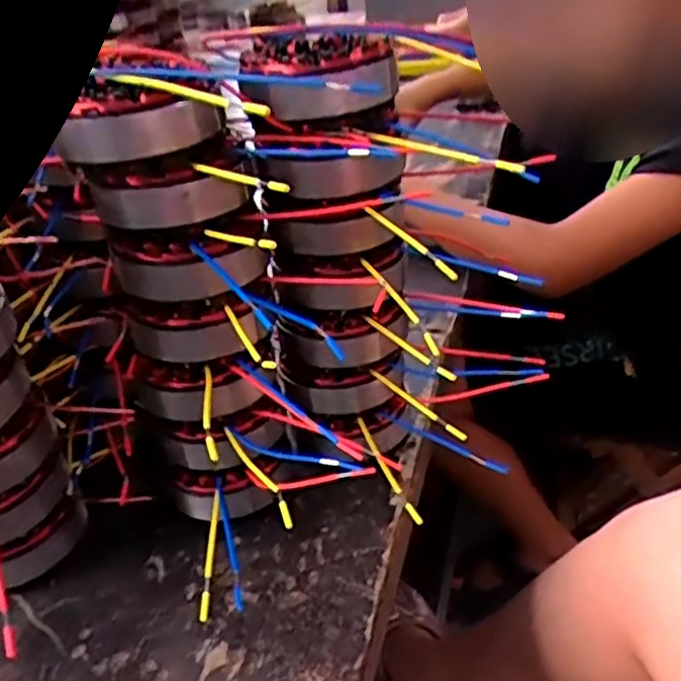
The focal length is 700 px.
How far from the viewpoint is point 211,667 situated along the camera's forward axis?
1.215 feet

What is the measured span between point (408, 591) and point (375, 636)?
44.3 centimetres

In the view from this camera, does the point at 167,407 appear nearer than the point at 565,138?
Yes

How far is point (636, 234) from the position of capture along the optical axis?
67.4 cm

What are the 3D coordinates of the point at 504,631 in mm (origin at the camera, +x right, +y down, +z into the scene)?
(135, 240, 576)

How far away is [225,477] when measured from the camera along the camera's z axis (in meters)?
0.44

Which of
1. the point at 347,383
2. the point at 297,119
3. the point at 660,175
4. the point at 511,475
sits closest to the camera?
the point at 297,119

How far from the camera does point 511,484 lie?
860 millimetres

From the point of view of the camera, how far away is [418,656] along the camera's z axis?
69.6 centimetres

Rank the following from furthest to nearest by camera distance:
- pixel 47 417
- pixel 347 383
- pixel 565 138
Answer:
pixel 565 138 → pixel 347 383 → pixel 47 417

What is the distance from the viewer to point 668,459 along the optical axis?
0.89 m

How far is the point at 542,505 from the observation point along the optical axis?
90.0 centimetres

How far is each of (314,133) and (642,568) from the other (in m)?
0.32

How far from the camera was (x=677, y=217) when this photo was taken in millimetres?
644

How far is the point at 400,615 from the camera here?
0.75 m

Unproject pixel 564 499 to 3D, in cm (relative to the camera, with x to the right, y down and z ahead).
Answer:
(37.7, 26.8, 117.8)

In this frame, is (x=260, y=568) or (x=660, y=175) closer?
(x=260, y=568)

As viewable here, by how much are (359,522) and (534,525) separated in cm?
53.6

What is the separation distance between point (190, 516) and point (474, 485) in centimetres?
49.4

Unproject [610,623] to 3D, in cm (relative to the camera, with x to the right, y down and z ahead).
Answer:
(17.8, 18.7, 46.1)

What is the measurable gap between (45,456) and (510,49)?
96.3 centimetres

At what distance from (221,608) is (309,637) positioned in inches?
2.20

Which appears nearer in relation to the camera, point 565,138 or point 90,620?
point 90,620
